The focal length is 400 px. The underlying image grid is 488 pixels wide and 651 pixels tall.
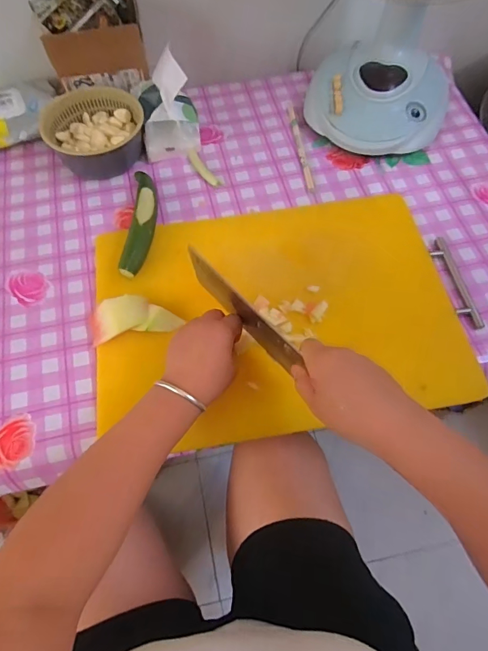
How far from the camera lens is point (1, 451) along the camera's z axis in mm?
461

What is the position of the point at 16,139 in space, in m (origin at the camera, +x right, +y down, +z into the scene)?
(-0.377, -0.307, 0.657)

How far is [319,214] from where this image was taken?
62.8 centimetres

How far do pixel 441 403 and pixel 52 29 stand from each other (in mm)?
745

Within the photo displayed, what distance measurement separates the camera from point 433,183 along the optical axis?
655 millimetres

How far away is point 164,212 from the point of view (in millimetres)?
632

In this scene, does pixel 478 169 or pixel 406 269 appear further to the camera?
pixel 478 169

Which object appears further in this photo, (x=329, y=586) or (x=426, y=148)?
(x=426, y=148)

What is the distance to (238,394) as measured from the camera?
49.0 centimetres

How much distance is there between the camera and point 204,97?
2.471 ft

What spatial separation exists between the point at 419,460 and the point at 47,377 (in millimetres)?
436

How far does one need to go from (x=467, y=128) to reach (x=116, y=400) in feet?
2.423

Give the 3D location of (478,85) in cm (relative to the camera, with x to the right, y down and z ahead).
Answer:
(53.6, -54.9, 93.4)

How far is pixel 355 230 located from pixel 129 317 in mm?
357

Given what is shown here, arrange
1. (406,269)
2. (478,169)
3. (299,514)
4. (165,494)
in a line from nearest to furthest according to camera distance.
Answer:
1. (299,514)
2. (406,269)
3. (478,169)
4. (165,494)

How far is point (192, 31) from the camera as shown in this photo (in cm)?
75.8

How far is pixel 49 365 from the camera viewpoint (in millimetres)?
510

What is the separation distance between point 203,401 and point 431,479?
0.720 ft

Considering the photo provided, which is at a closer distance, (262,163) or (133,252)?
(133,252)

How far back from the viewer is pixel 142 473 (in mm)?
373

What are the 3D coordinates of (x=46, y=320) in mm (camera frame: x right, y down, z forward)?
(-270, -7, 540)

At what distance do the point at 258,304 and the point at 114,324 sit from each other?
0.626 ft

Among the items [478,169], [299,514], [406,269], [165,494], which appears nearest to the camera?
[299,514]
